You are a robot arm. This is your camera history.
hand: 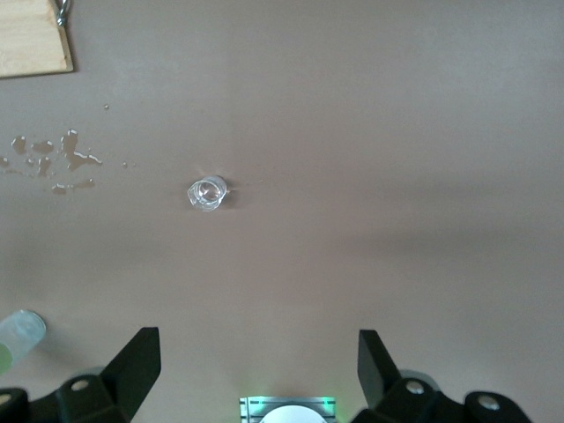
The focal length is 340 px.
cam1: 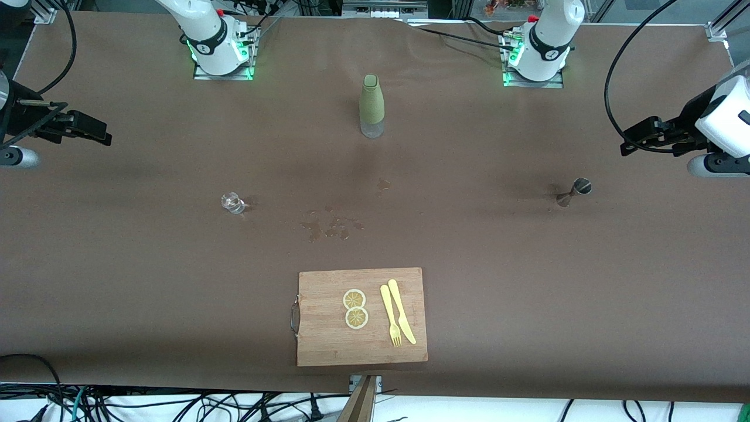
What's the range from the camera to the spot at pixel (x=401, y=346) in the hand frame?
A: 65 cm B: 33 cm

A: 65 cm

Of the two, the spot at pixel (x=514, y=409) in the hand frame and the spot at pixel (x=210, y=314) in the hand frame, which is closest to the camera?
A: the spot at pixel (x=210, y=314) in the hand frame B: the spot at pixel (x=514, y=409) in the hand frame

B: the spot at pixel (x=514, y=409) in the hand frame

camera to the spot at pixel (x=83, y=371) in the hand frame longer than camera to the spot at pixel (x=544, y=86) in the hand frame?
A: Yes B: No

A: Yes

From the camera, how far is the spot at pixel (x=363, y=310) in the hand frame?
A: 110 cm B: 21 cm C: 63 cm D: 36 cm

C: 63 cm

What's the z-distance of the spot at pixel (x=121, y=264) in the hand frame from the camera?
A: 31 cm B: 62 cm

B: 62 cm

